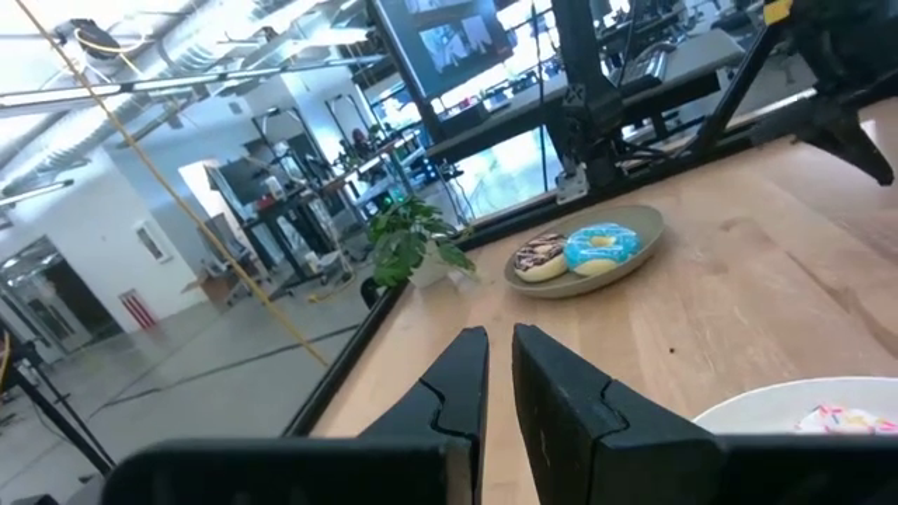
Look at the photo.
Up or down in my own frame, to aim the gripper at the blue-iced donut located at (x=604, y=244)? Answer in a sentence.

The gripper should go down.

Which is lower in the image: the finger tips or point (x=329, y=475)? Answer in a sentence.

Point (x=329, y=475) is lower in the image.

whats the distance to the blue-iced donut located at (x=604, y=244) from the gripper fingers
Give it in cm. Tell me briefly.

roughly 41.7 centimeters

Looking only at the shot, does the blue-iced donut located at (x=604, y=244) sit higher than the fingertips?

Yes.

